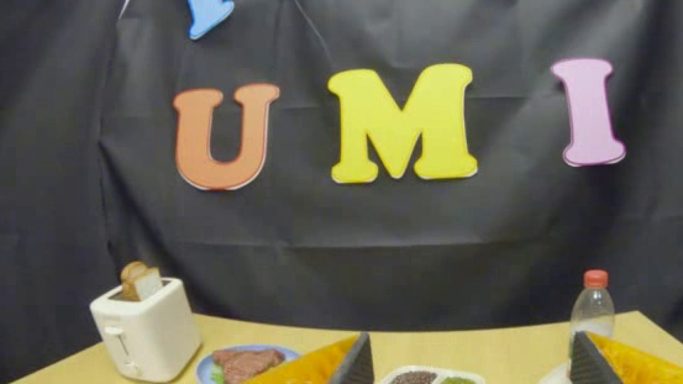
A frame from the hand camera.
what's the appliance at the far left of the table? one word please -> toaster
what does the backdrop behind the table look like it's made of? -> black fabric
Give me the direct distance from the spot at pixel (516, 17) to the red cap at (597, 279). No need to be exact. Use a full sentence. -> The distance from the spot at pixel (516, 17) to the red cap at (597, 279) is 30 inches.
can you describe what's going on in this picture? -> a light wooden table sits in front of a black cloth backdrop with big colorful letters on it. on the table there are a few things, like a white toaster with bread in it, a plate of food, a divided dish and a bottle. two orange and black gripper fingers poke in from the bottom.
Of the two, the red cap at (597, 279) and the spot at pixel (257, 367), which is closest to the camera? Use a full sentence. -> In the depth comparison of the red cap at (597, 279) and the spot at pixel (257, 367), the closer one is the red cap at (597, 279).
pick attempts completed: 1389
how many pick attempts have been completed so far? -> 1389 pick attempts
